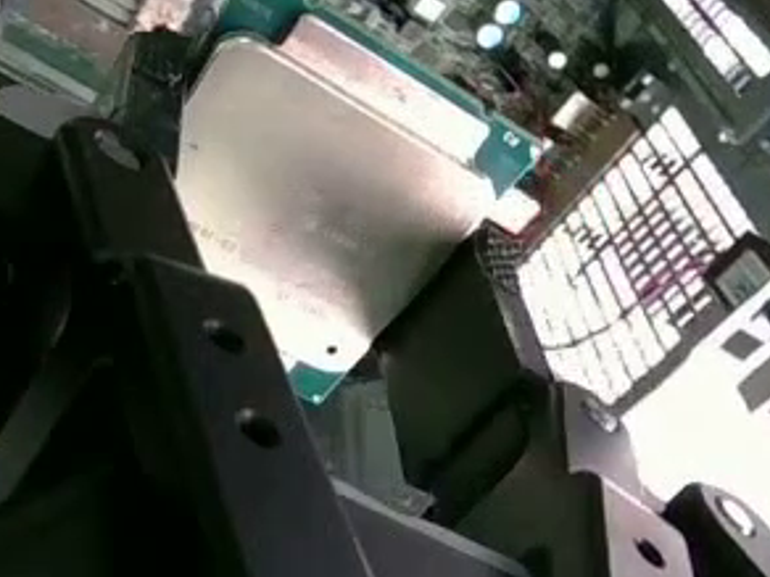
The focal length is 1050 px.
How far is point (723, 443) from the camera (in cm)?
48.0
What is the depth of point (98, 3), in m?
0.345
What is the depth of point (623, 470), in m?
0.121
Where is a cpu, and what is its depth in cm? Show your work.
Pixel: (323, 188)
Edge pixels: (209, 59), (431, 273)
Apparent size = √((431 - 209)² + (273 - 59)²) = 308 px
Physical size ≈ 4.5 cm
Depth = focal length × physical size / apparent size = 1050 × 4.5 / 308 = 15.3 cm
